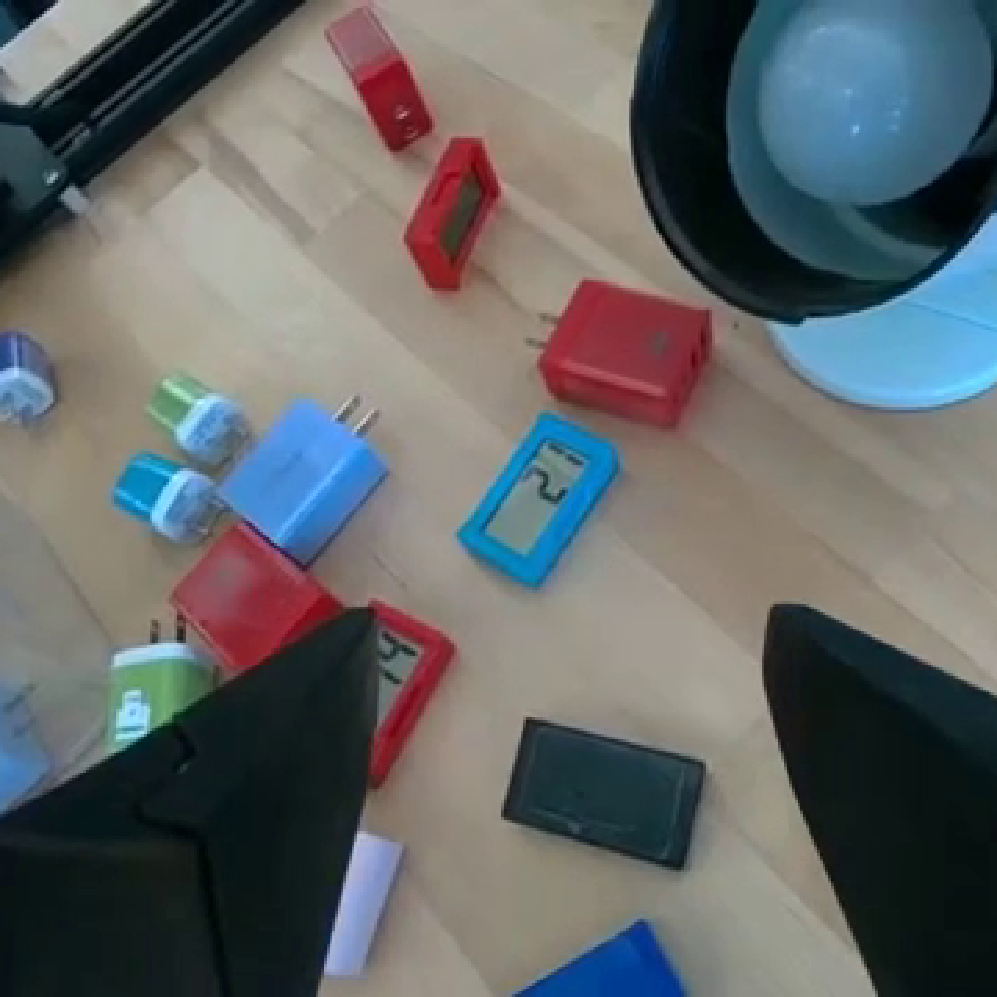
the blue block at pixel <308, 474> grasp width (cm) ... 5.5
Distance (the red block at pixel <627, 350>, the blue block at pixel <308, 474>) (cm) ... 13.8
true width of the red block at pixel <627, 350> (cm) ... 6.1
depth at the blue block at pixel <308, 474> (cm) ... 37.0
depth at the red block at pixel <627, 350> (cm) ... 35.2
